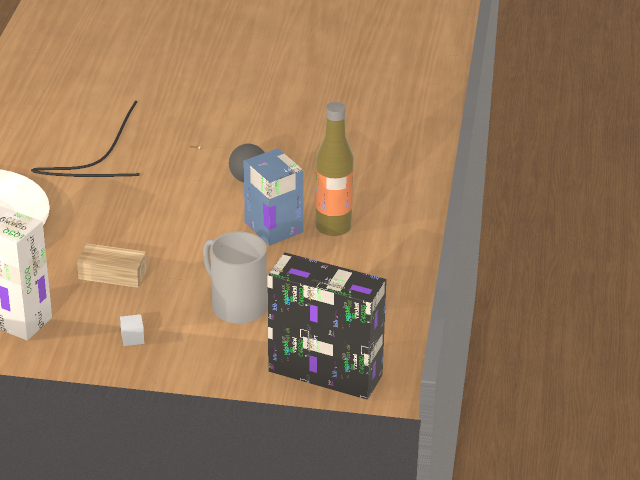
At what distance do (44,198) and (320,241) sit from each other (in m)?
0.465

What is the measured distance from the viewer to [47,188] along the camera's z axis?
3083 millimetres

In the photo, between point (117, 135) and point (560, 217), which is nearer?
point (117, 135)

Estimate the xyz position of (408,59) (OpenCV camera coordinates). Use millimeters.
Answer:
(166, -340, 3431)

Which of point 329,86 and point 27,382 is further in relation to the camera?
point 329,86

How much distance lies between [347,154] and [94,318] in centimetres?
47.8

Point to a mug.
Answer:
(237,276)

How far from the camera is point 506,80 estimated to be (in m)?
5.036

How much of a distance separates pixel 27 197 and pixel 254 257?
454 millimetres

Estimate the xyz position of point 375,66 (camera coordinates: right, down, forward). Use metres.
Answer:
(0.104, -0.324, 3.409)

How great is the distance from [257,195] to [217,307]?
0.744 feet

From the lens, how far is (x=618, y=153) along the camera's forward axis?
4.754 meters

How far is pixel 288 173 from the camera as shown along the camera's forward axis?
9.535 feet

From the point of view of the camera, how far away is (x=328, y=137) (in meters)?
2.891

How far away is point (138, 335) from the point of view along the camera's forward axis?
108.23 inches

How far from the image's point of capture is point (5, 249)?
2672 millimetres

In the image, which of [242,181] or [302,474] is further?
[242,181]

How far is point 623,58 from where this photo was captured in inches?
202.21
